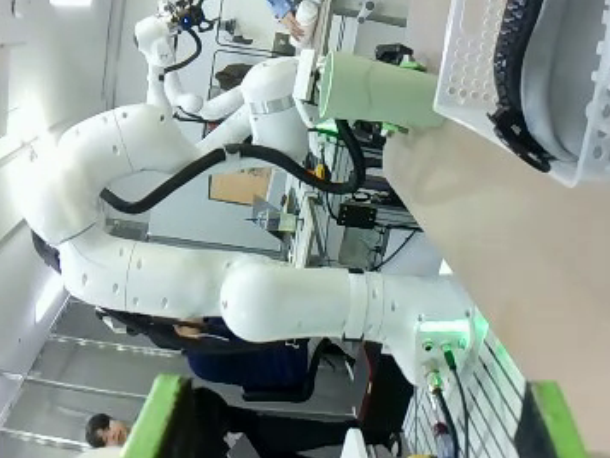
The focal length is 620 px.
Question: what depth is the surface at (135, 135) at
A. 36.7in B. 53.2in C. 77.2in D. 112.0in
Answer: A. 36.7in

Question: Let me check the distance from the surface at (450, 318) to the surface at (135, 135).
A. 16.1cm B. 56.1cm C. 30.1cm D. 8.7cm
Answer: B. 56.1cm

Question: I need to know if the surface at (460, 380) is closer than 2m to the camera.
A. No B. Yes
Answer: B. Yes

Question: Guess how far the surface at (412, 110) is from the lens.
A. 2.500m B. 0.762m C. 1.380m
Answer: B. 0.762m

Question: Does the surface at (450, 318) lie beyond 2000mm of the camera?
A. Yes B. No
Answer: B. No

